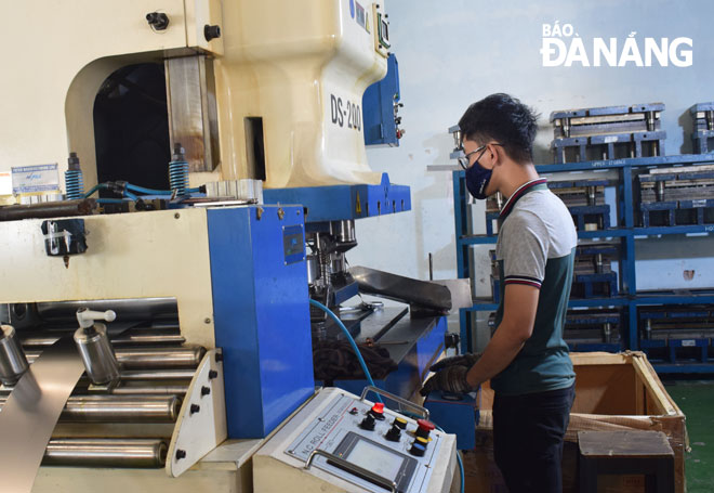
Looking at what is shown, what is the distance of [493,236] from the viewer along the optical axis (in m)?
3.71

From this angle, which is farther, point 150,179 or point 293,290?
point 150,179

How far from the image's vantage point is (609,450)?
166 centimetres

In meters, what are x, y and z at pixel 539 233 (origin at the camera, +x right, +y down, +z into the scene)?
(0.38, -0.03, 1.33)

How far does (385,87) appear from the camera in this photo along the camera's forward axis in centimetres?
220

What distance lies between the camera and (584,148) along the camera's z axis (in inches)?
143

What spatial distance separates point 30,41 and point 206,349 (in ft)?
2.90

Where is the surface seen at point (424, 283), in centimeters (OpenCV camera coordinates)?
(24, 13, 226)

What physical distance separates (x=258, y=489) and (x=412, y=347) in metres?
0.98

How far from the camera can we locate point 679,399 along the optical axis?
3330mm

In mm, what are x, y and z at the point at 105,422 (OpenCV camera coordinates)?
(-347, 242, 874)

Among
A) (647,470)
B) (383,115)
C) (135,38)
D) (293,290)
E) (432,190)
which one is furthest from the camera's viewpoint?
(432,190)

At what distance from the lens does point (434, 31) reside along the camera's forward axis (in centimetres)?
408

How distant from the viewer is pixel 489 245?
13.7 ft

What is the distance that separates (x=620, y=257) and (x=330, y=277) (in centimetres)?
269

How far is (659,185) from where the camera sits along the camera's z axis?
139 inches

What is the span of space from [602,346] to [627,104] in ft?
4.94

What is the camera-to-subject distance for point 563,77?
3955 millimetres

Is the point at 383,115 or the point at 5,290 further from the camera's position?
the point at 383,115

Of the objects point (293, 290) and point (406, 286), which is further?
point (406, 286)

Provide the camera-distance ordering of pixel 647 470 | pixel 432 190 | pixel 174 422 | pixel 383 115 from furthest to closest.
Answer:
1. pixel 432 190
2. pixel 383 115
3. pixel 647 470
4. pixel 174 422

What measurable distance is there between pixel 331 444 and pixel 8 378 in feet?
1.49

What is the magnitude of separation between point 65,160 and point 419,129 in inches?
119
